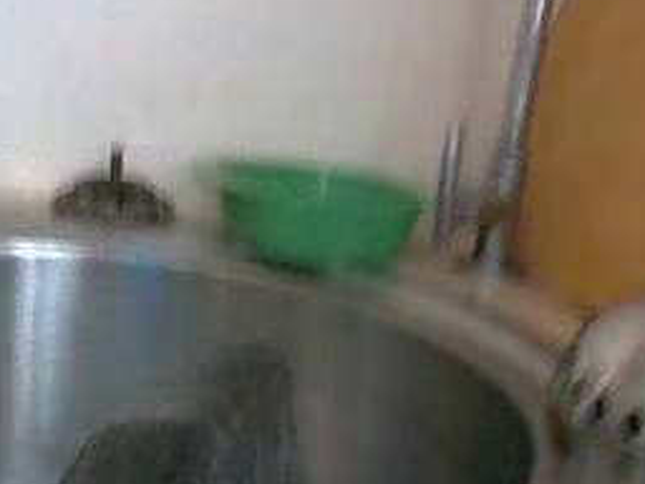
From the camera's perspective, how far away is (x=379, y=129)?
0.730m

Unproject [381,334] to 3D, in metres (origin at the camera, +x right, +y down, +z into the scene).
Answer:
(0.033, 0.051, 0.559)

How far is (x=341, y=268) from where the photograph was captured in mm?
618

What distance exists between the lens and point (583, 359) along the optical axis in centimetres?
43.5

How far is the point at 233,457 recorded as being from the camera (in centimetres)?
7.3

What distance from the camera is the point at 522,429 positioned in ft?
1.400

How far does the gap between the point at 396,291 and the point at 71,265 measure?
0.610ft

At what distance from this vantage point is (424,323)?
54.4cm

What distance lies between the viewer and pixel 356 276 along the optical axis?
0.614m

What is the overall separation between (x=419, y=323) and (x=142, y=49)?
27.5 centimetres

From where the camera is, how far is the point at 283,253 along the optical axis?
2.009 feet

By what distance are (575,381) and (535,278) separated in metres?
0.215

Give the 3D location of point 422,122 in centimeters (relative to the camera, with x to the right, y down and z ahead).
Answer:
(7.3, -8.5, 73.4)

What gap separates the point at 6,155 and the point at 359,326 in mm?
270

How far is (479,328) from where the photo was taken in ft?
1.761

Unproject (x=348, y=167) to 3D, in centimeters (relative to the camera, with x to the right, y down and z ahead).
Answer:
(2.0, -5.2, 73.3)

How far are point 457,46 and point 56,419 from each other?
1.208 feet
